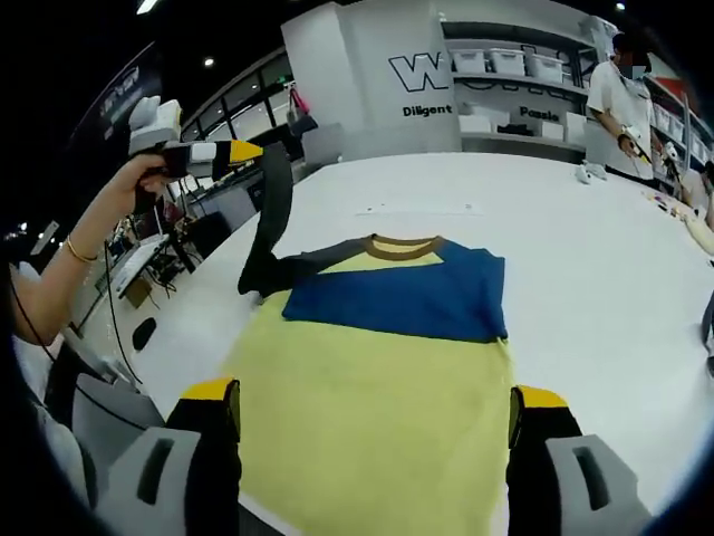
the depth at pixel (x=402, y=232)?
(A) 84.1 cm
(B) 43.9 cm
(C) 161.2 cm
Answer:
(B) 43.9 cm
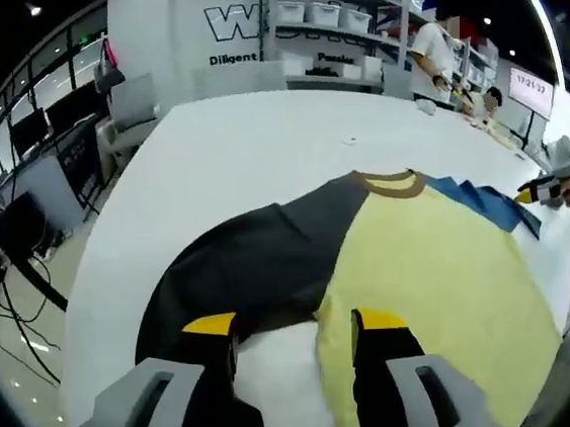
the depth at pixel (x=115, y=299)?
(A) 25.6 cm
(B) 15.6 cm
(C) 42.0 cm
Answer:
(B) 15.6 cm
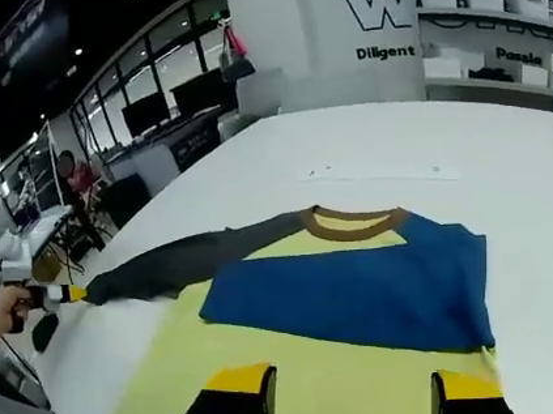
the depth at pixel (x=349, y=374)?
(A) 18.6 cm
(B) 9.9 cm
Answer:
(A) 18.6 cm
